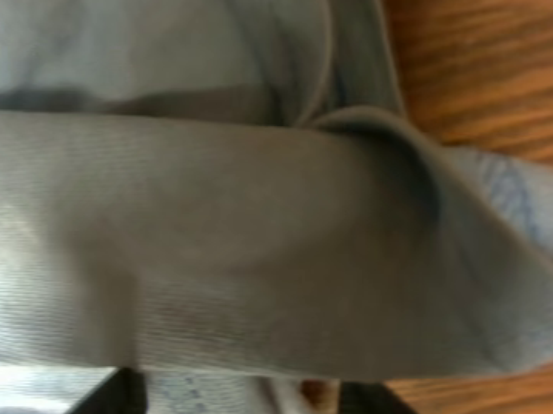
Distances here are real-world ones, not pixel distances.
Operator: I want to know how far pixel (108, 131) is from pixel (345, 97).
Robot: About 0.04 meters.
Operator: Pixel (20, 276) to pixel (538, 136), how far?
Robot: About 0.10 meters.
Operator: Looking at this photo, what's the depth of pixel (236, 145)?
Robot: About 0.08 meters.
